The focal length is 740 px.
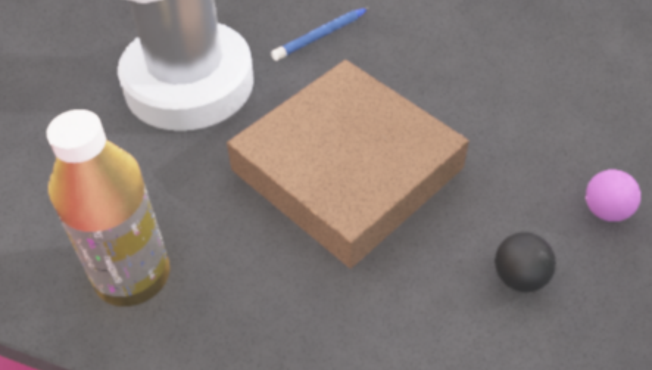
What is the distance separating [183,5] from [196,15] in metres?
0.017

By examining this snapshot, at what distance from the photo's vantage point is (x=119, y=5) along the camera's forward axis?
0.760m

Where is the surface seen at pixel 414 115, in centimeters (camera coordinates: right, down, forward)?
(7.3, -5.8, 60.7)

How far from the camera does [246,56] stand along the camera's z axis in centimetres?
65.8

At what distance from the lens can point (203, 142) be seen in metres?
0.640

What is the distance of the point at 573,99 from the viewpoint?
666 mm

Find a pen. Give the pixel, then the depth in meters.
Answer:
[317,34], 0.715 meters

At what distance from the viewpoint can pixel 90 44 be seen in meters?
0.721

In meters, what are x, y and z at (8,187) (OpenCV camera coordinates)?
(-0.262, 0.002, 0.612)

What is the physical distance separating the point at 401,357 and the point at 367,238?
8.9cm

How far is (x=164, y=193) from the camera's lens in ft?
1.988

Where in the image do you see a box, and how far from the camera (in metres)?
[348, 159], 0.578 metres

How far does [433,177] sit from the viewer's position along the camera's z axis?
578mm

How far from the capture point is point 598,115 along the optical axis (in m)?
0.653

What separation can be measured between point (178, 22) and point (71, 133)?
0.183 meters

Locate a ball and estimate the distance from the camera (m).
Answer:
(526, 261), 0.514 m
